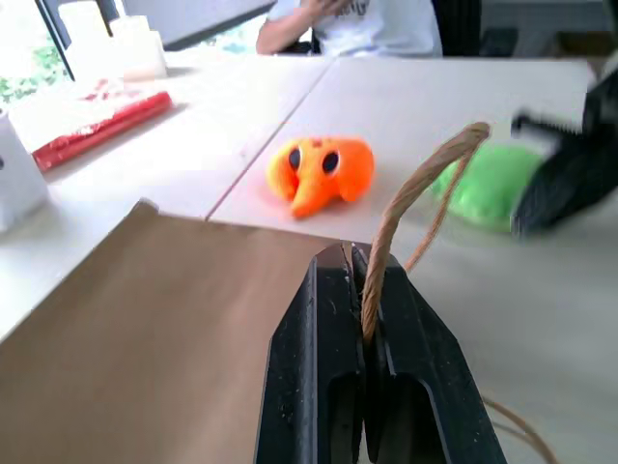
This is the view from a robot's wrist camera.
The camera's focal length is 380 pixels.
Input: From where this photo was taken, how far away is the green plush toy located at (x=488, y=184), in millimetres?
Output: 278
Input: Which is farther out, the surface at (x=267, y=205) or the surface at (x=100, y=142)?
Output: surface at (x=100, y=142)
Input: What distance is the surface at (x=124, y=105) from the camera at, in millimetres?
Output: 489
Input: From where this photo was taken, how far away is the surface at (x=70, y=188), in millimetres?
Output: 382
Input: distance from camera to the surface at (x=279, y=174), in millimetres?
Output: 333
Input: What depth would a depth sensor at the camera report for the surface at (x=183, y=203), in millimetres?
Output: 345
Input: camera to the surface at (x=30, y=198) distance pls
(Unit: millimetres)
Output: 342
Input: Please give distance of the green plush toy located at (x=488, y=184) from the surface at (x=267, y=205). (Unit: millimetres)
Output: 177
